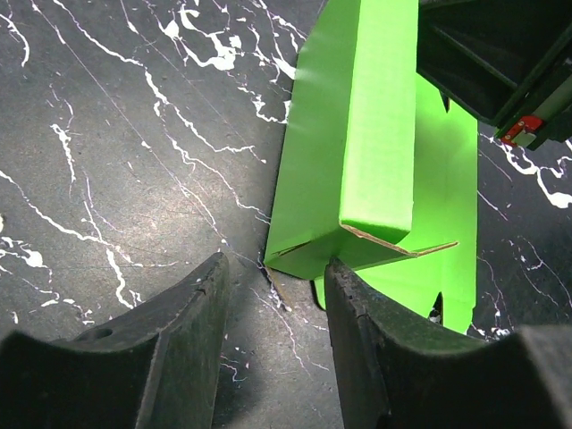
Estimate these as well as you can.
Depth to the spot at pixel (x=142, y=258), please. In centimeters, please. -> ~17.2 cm
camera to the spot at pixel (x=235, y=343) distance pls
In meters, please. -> ~0.179 m
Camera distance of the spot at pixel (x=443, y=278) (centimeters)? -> ~22.7 cm
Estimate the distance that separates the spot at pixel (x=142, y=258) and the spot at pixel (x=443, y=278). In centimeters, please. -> ~16.7 cm
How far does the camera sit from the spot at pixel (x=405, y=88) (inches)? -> ~5.5 in
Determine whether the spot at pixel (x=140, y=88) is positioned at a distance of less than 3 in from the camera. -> no
